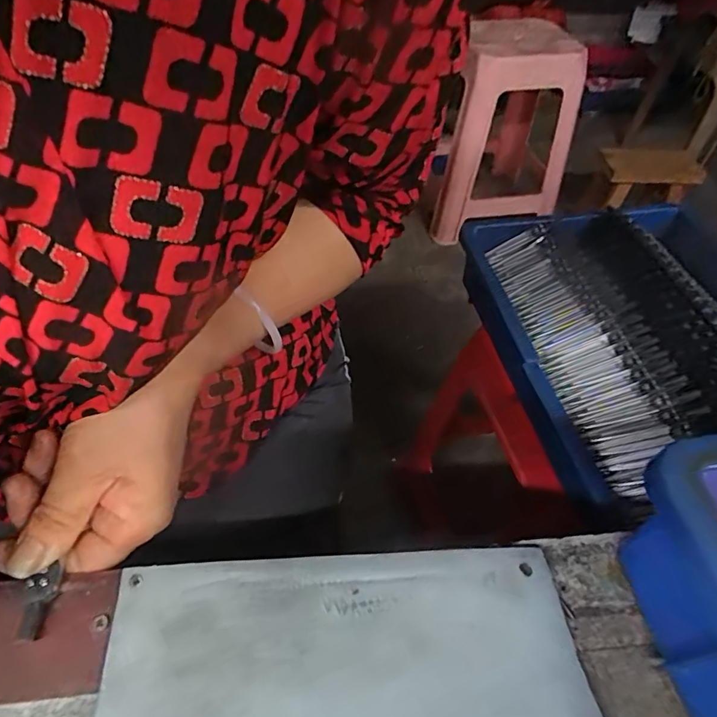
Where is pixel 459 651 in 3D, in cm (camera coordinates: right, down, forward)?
(4.3, 12.5, 19.8)

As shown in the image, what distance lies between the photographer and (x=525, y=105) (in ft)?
4.849

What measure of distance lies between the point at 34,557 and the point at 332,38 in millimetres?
249

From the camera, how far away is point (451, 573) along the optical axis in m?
0.218

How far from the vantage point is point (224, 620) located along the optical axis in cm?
20.2

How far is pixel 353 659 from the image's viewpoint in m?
0.194

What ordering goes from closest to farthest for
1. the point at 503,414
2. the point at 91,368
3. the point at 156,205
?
the point at 156,205 → the point at 91,368 → the point at 503,414

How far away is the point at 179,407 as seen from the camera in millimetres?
241

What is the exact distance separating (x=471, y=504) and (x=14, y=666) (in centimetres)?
74.1

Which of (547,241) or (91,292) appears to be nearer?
(91,292)

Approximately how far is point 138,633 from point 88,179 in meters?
0.182

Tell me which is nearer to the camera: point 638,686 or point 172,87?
point 172,87

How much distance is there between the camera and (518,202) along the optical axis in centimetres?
136.0

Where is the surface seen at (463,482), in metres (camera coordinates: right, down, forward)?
(0.188, 0.227, 0.861)

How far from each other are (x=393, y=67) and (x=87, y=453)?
213mm

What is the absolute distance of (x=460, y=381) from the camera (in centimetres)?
66.4

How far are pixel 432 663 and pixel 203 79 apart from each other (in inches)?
9.23

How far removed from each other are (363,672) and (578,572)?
11.5cm

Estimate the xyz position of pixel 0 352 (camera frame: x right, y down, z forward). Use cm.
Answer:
(-14.0, -0.2, 18.0)

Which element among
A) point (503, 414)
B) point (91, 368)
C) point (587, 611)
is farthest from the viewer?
point (503, 414)

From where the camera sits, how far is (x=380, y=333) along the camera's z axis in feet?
4.283

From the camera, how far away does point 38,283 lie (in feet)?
0.560

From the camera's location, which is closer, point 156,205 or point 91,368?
point 156,205
